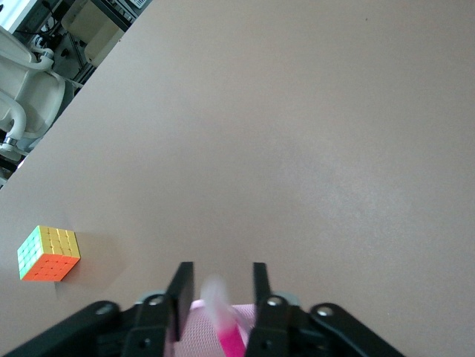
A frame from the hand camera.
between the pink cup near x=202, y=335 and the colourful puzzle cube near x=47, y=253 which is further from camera colourful puzzle cube
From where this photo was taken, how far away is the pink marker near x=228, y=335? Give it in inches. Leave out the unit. 7.7
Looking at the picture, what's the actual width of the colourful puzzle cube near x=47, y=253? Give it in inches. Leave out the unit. 3.7
